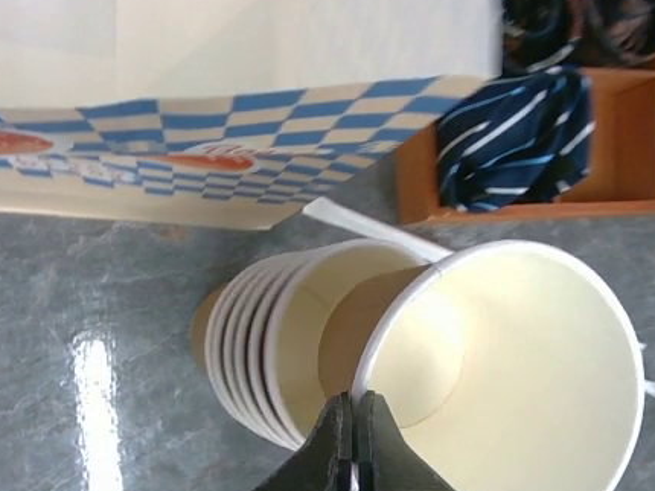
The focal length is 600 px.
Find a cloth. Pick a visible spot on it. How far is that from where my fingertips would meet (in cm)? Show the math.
Where the fingertips would meet: pixel (357, 407), depth ≈ 14.9 cm
Cloth: pixel (512, 141), depth ≈ 34.2 cm
Ahead = object depth − fingertip depth = 34.2 − 14.9 = 19.3 cm
Right of the fingertips ≈ 8.7 cm
Down from the fingertips ≈ -12.9 cm
Distance = √(ahead² + right² + down²) = √(19.3² + 8.7² + (-12.9)²) = 24.8 cm
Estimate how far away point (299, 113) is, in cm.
11.5
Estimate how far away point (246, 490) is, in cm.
38.2
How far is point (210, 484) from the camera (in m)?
0.375
